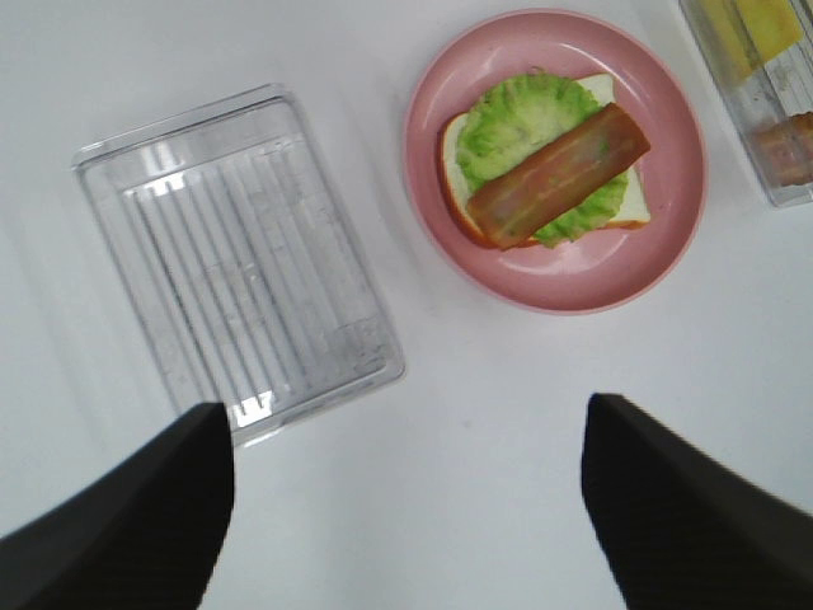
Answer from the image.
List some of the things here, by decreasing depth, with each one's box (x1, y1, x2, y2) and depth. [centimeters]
- pink plate: [404, 9, 706, 313]; 43.4 cm
- clear plastic tray: [681, 0, 813, 207]; 43.2 cm
- white bread slice: [438, 74, 650, 247]; 42.3 cm
- green lettuce leaf: [456, 71, 628, 248]; 41.7 cm
- clear plastic tray: [75, 85, 403, 444]; 41.1 cm

